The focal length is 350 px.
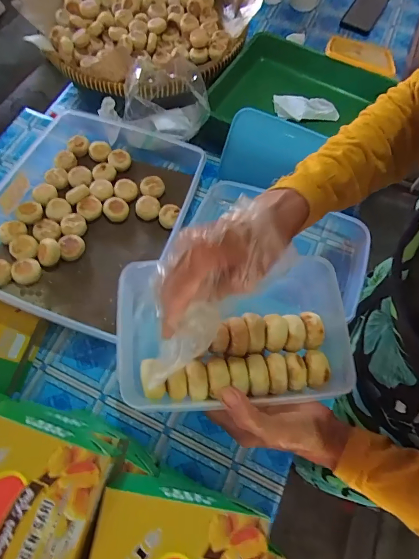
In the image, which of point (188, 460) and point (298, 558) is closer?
point (188, 460)

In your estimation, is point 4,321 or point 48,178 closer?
point 4,321

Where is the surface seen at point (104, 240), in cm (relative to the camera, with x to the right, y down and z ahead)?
(-17.3, -6.4, 55.9)

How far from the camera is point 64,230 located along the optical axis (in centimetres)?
54.0

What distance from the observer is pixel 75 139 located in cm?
61.4

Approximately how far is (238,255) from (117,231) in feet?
1.154

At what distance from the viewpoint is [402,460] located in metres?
0.305

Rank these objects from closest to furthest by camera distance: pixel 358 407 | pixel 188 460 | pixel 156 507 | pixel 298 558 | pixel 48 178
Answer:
pixel 156 507 → pixel 358 407 → pixel 188 460 → pixel 48 178 → pixel 298 558

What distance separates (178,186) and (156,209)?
0.280 feet

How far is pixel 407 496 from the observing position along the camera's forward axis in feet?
0.971

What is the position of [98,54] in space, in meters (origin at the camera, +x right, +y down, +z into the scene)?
(-0.226, -0.454, 0.690)

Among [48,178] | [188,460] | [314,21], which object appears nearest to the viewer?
[188,460]

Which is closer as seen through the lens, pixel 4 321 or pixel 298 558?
pixel 4 321

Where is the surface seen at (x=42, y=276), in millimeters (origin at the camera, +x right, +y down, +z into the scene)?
(-255, -4, 515)

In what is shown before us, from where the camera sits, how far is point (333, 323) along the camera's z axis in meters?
0.388

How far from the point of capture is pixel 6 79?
1108 millimetres

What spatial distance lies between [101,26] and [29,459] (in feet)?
2.680

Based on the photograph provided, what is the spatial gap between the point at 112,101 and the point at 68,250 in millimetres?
305

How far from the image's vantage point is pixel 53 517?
246 mm

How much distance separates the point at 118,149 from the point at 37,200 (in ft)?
0.558

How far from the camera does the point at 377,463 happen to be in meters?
0.305

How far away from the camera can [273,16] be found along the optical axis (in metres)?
0.869

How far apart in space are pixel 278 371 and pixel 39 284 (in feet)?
1.218
